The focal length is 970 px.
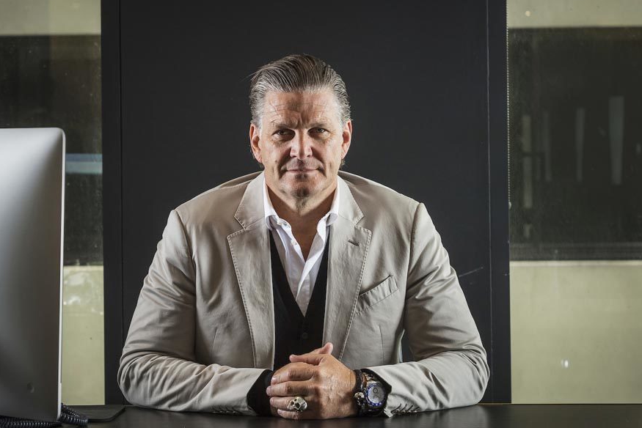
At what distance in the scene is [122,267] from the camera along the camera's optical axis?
12.0ft

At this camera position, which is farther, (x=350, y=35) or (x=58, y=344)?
(x=350, y=35)

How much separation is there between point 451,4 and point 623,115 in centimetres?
85

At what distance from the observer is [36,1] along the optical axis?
150 inches

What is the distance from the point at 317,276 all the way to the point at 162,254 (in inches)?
20.8

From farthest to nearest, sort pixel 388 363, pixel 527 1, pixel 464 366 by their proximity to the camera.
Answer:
pixel 527 1
pixel 388 363
pixel 464 366

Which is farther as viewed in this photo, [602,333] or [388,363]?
[602,333]

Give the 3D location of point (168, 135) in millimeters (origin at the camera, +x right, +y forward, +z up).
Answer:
(-575, 3618, 297)

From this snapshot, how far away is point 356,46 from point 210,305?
1.18 m

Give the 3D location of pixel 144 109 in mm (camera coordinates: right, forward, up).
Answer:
(-666, 3626, 396)

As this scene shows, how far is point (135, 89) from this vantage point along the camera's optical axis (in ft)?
11.9

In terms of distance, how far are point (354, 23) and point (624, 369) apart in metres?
1.76

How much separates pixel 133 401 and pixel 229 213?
2.66ft

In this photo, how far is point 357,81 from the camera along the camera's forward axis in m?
3.65

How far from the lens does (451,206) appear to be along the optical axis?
12.0 ft

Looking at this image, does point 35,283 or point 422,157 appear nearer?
point 35,283

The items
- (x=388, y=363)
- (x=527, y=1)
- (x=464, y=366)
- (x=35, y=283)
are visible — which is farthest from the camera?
(x=527, y=1)

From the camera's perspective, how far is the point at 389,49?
3.66m

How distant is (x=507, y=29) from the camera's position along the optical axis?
380 centimetres

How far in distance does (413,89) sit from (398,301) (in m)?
0.89

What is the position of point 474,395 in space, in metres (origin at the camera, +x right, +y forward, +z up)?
(0.41, 2.65, -0.49)

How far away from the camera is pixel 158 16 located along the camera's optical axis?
143 inches

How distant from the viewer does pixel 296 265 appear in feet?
10.4
